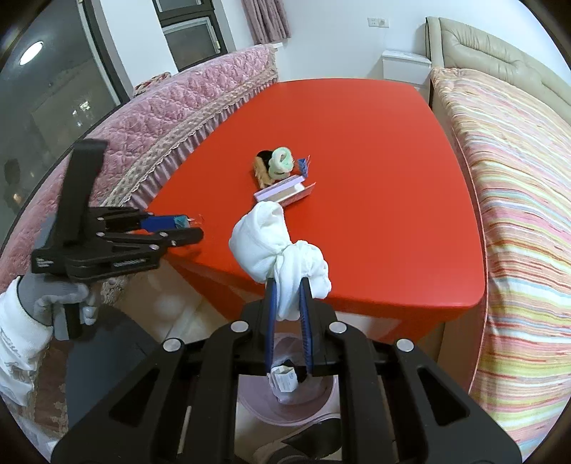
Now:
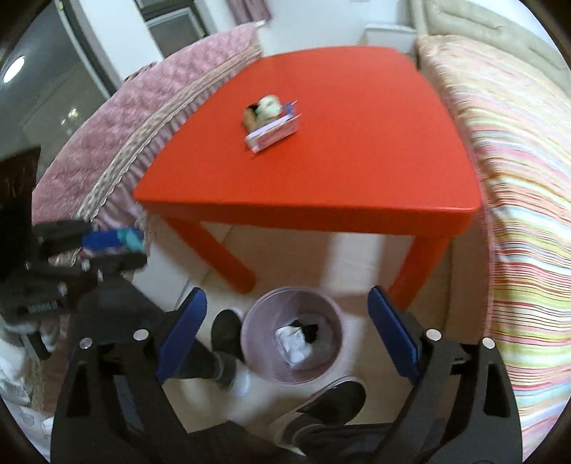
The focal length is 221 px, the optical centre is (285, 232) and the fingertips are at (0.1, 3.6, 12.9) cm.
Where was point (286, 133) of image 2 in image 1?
[297, 197]
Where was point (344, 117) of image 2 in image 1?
[359, 180]
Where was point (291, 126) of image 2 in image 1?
[304, 189]
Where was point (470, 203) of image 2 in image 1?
[473, 296]
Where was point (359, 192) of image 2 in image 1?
[367, 281]
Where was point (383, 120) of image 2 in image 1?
[399, 188]
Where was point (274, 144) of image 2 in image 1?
[284, 207]
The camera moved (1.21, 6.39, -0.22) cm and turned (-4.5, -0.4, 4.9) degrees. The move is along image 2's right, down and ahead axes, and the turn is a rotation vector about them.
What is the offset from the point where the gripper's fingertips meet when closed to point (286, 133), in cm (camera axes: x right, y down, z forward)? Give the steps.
In image 1: (297, 197)
Lens distortion: too large to triangulate
Depth ≈ 27.1 cm
Right of the camera ≈ 0.1 cm
Down from the camera ≈ -13.1 cm
Offset = (right, down, depth) - fingertips = (0.1, -13.1, 27.1) - (0.1, 3.6, 12.9) = (0.0, -16.7, 14.2) cm
Between the fingers? no
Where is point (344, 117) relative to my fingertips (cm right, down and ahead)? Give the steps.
In image 1: (359, 180)
Lens distortion: too large to triangulate
Depth ≈ 27.6 cm
Right of the camera ≈ 8.4 cm
Down from the camera ≈ -16.5 cm
Offset = (right, down, depth) - fingertips = (8.4, -16.5, 27.6) - (0.1, 3.6, 12.9) = (8.3, -20.1, 14.7) cm
Between the fingers? no
